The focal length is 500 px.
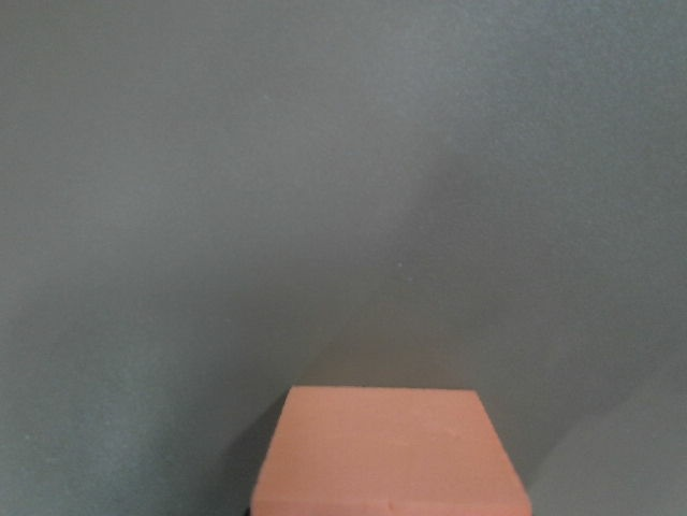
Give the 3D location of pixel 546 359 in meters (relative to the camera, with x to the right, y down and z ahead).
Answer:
(0.068, 0.035, 0.166)

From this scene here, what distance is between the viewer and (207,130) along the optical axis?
0.524ft

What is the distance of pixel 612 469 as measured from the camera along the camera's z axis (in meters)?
0.171

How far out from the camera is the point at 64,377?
17.7cm

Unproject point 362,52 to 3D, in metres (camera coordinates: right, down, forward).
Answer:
(0.006, -0.063, 0.153)

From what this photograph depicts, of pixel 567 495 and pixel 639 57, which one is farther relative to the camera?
pixel 567 495

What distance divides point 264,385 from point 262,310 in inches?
1.07

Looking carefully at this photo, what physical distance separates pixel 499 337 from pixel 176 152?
12.3cm

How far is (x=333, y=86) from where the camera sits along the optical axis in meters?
0.155

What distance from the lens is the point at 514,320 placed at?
165 mm

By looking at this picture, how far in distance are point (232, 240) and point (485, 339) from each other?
91 millimetres

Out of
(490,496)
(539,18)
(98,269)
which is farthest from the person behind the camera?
(98,269)

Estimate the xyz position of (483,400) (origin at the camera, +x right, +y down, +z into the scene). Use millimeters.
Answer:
(48, 49, 170)

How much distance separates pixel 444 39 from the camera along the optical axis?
0.151 meters

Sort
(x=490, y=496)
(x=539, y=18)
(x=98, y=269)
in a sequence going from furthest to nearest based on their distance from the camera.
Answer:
(x=98, y=269)
(x=539, y=18)
(x=490, y=496)

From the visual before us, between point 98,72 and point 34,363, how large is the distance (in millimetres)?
104

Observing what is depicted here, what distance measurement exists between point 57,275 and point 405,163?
0.125m

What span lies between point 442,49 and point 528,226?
0.061 metres

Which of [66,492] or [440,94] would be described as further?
[66,492]

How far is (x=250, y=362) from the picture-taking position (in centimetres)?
17.2

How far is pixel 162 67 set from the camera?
0.157 meters

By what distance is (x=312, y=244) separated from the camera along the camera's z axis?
0.538ft

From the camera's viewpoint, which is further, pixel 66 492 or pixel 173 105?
pixel 66 492
